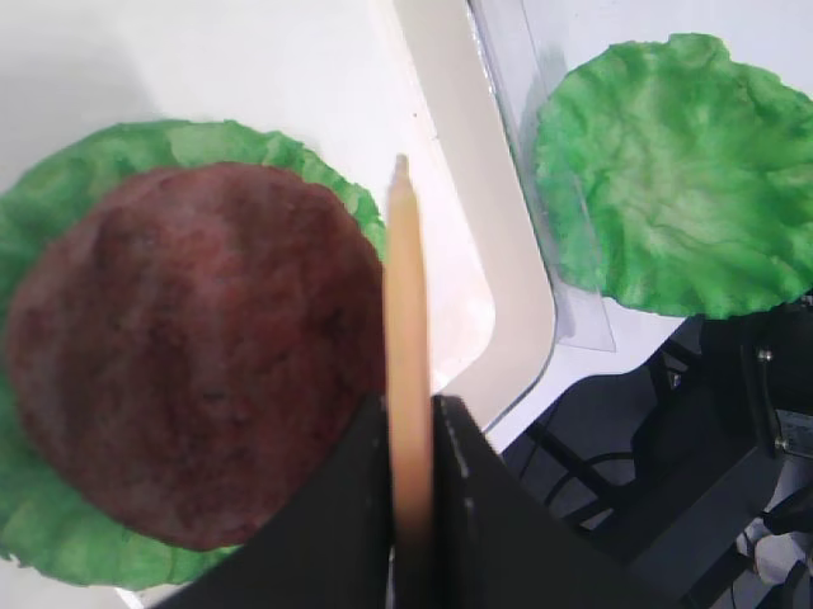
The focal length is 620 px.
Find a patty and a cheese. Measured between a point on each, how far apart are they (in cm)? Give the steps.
Patty: at (192, 368), depth ≈ 13.6 cm
Cheese: at (407, 344), depth ≈ 8.9 cm
Difference across the image ≈ 4.8 cm
Depth difference = 13.6 − 8.9 = 4.7 cm
Straight-line distance = √(difference across the image² + depth difference²) = √(4.8² + 4.7²) = 6.7 cm
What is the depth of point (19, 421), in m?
0.124
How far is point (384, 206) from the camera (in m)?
0.212
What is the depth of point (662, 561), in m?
0.392
